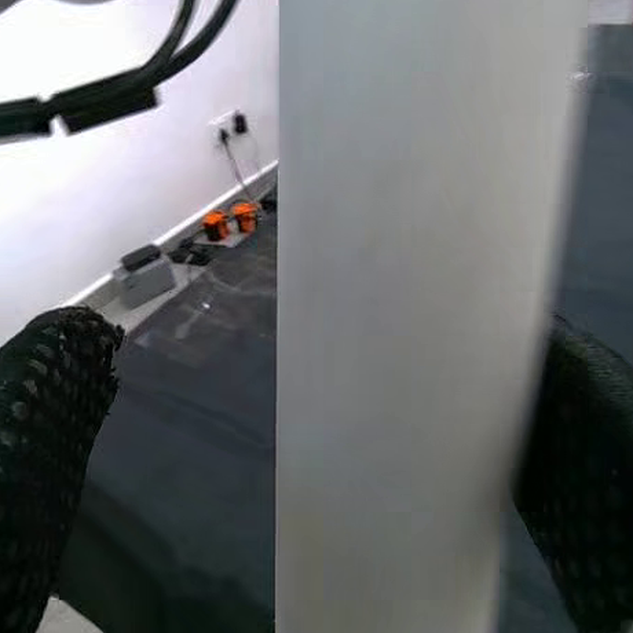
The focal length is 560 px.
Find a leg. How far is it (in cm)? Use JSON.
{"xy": [414, 314], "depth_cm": 6.4}
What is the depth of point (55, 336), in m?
0.078
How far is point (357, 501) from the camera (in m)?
0.072
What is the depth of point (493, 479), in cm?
7.2
